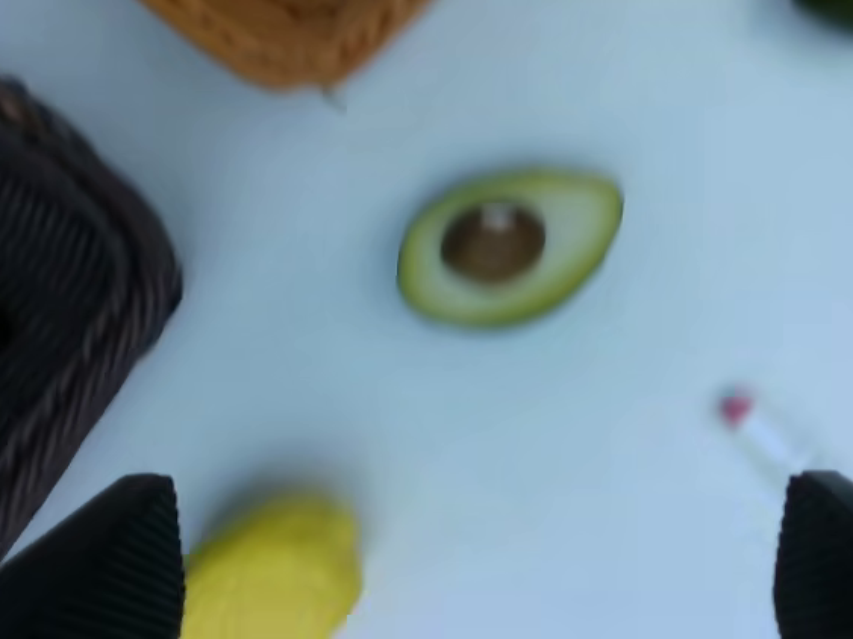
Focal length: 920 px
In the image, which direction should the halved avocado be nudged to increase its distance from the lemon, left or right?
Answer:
right
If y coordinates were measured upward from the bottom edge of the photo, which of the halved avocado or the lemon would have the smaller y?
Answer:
the lemon
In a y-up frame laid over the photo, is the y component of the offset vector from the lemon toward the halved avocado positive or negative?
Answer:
positive
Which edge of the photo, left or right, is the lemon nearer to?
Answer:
left
